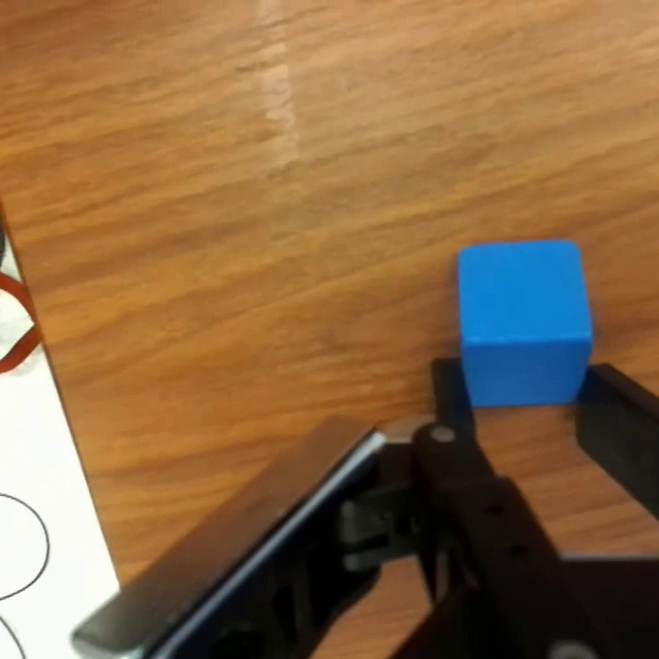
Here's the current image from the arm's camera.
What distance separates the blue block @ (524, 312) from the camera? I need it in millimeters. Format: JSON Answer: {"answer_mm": 144}
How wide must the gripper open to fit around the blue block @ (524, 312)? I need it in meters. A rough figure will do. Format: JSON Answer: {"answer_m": 0.03}
